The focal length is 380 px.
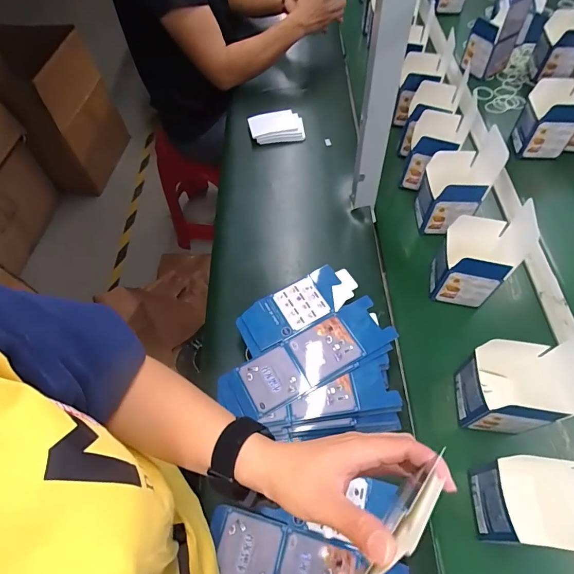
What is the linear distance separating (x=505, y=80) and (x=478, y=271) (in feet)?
2.07

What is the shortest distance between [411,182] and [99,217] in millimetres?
1378

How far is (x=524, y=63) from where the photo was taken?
2.968 ft

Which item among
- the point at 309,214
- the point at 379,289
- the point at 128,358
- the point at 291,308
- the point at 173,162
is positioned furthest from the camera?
the point at 173,162

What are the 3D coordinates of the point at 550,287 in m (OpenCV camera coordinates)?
(0.435, 0.001, 0.624)

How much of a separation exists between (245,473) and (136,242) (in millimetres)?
1517

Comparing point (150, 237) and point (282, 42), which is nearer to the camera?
point (282, 42)

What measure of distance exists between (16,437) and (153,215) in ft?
5.21

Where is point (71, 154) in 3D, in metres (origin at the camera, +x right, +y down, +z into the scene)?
(-0.886, -0.547, 1.556)

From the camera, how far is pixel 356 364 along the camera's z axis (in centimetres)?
52.3

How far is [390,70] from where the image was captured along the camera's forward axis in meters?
0.51

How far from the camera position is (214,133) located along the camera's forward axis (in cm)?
107.3

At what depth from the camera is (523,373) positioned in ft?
1.73

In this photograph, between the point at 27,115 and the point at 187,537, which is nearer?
the point at 187,537

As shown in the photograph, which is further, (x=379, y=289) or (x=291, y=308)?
(x=379, y=289)

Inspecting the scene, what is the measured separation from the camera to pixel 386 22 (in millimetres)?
458

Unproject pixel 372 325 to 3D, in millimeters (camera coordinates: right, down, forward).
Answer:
(124, 55, 546)

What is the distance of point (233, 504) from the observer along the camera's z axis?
19.23 inches

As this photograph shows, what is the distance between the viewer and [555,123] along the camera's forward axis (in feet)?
2.32

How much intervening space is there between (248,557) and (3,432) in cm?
38.5

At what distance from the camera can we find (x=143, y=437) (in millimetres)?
320

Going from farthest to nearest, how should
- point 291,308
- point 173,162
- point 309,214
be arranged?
point 173,162 > point 309,214 > point 291,308

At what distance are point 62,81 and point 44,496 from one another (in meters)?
1.61
